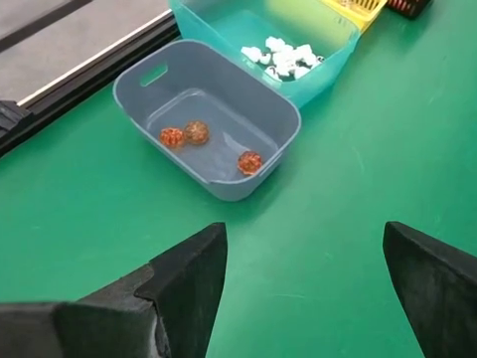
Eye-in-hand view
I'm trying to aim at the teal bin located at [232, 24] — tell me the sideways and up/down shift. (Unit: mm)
left: 69 mm, up: 106 mm

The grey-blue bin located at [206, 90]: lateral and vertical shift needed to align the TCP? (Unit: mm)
left: 87 mm, up: 29 mm

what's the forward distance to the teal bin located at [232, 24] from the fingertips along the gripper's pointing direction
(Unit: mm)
365 mm

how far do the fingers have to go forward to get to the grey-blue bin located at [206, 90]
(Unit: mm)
266 mm

